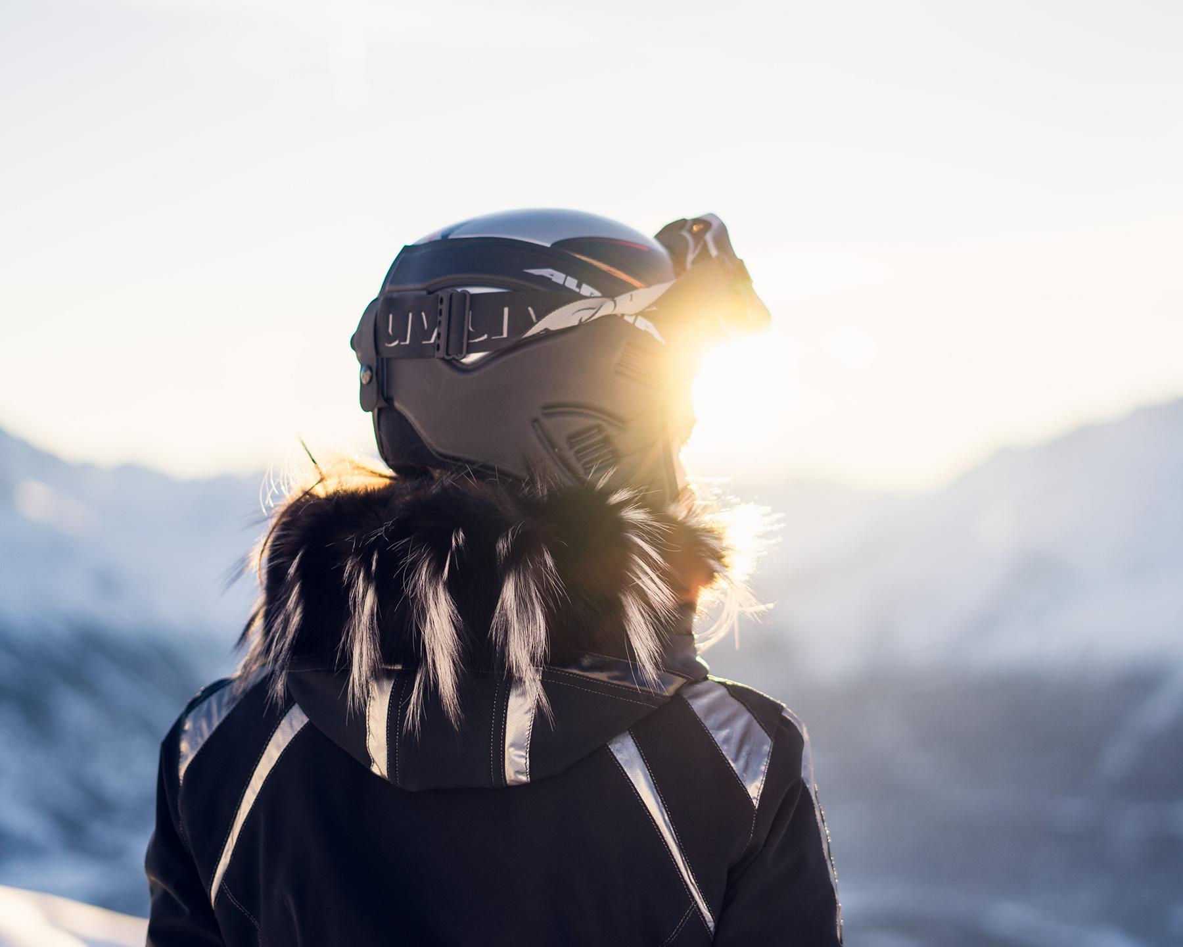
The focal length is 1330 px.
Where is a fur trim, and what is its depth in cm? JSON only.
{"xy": [471, 581], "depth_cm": 84.5}
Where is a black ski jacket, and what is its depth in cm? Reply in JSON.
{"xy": [483, 779], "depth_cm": 81.5}
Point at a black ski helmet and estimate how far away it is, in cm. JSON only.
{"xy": [548, 344], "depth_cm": 111.9}
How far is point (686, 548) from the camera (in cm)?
89.8
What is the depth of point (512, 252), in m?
1.13
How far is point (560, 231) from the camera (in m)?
1.16
